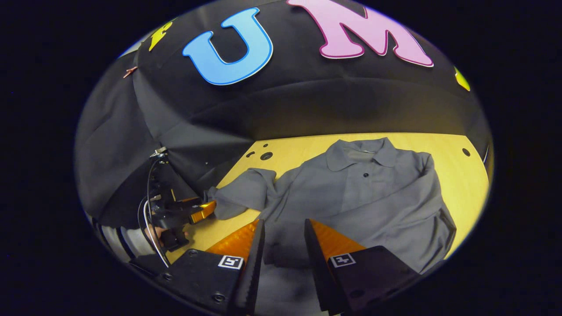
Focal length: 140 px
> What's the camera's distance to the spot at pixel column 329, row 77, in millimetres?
303 millimetres
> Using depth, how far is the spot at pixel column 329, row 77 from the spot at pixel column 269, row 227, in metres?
0.462 metres
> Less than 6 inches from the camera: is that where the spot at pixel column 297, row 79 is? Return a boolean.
false
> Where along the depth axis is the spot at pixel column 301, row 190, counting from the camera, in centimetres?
37.5 centimetres
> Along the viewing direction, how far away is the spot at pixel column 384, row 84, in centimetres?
26.2 centimetres
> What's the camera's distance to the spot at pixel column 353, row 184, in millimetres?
332 millimetres
